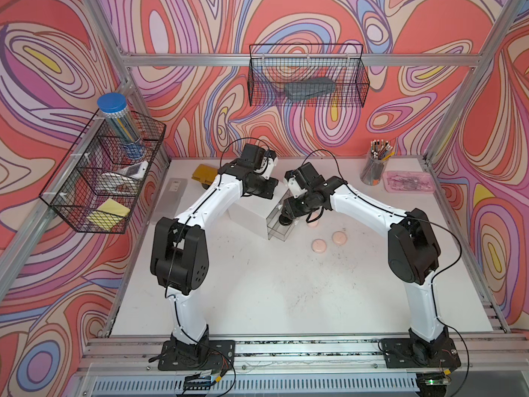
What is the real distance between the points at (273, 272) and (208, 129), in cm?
64.2
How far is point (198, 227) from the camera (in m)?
0.513
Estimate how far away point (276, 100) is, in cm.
105.1
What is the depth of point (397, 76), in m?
0.992
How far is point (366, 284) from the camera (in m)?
0.876
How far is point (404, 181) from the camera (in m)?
1.138
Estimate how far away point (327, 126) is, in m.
1.150
